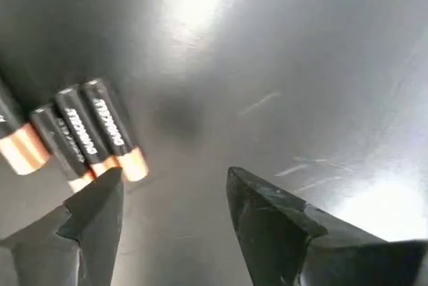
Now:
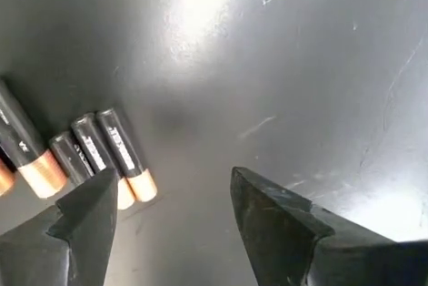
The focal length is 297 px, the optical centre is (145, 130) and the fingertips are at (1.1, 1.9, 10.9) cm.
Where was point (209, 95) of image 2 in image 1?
[208, 76]
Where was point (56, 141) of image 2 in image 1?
[37, 113]
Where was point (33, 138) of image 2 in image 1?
[11, 109]
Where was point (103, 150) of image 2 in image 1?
[88, 124]
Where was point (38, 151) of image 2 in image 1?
[16, 124]
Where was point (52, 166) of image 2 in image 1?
[33, 141]
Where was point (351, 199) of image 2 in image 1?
[353, 184]
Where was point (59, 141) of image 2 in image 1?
[40, 113]
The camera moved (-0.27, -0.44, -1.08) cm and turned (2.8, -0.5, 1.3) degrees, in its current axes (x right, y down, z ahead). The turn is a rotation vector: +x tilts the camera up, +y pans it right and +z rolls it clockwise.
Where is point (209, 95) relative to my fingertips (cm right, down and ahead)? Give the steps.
Same point in image 1: (208, 76)
Lens distortion: small
Without the rotation = (208, 76) rotated by (-2.8, 0.5, -1.3) degrees = (209, 89)
Parallax in y = 89 - 95 = -6 px, too small to triangulate
Depth by eye ~ 13.1 cm
Right of the camera = (x - centre x) * depth / focal length = (209 - 145) * 13.1 / 297 = 2.8 cm
Down from the camera = (y - centre y) * depth / focal length = (95 - 130) * 13.1 / 297 = -1.5 cm
Offset = (right, down, depth) - fingertips = (2.8, -1.5, 13.1) - (1.1, 1.9, 10.9) = (1.7, -3.4, 2.2) cm
Between the fingers? no
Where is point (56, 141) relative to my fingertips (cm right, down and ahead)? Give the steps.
Same point in image 1: (37, 113)
Lens distortion: small
Without the rotation = (37, 113) rotated by (-2.8, 0.5, -1.3) degrees = (40, 130)
Parallax in x = 40 - 56 = -16 px
Pixels from centre = 40 - 145 = -105 px
Depth = (focal length * move right - pixels from centre * move ahead) / parallax = (297 * (-0.27) - (-105) * (-1.08)) / (-16) = (-80.19 - 113.4) / (-16) = -193.59 / (-16) = 12.1 cm
Right of the camera = (x - centre x) * depth / focal length = (56 - 145) * 12.1 / 297 = -3.6 cm
Down from the camera = (y - centre y) * depth / focal length = (141 - 130) * 12.1 / 297 = 0.4 cm
Offset = (right, down, depth) - fingertips = (-3.6, 0.4, 12.1) - (1.1, 1.9, 10.9) = (-4.7, -1.5, 1.2) cm
Between the fingers? no
